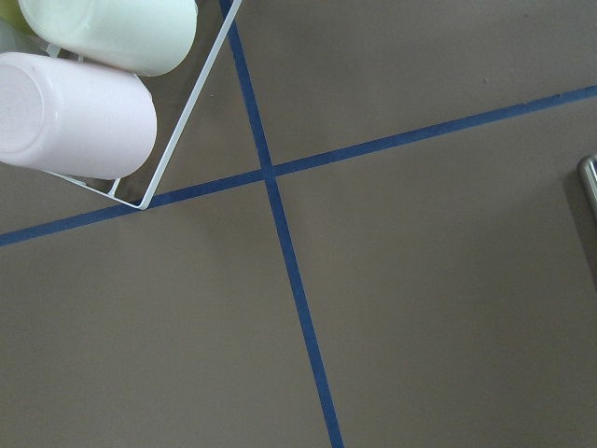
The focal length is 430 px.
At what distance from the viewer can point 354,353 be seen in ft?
1.214

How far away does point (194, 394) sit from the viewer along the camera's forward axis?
0.368m

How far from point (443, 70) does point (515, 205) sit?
135 millimetres

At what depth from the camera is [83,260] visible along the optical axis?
0.375m

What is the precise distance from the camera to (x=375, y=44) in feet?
1.273

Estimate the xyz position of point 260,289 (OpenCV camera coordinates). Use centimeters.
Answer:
(-3.3, 5.4, 37.4)

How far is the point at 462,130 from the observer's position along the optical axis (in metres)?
0.383

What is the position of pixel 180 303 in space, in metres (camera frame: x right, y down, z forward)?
(-0.102, 0.066, 0.373)

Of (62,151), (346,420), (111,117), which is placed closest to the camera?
(62,151)

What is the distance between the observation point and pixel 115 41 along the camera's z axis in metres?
0.247

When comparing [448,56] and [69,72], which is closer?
[69,72]

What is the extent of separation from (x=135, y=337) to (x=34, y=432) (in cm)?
11.7

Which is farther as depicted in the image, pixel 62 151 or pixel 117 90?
pixel 117 90

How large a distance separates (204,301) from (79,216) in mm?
132

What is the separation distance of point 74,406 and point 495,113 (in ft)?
1.457

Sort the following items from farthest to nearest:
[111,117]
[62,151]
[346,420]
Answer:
[346,420] → [111,117] → [62,151]

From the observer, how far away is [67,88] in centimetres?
22.5

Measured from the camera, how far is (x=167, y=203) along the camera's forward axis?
1.242 ft

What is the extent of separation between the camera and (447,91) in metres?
0.385

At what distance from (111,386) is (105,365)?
0.061ft

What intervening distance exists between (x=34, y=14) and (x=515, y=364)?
42.3cm

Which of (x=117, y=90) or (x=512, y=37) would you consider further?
(x=512, y=37)

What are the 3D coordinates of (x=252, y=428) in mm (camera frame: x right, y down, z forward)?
(-39, 170, 366)
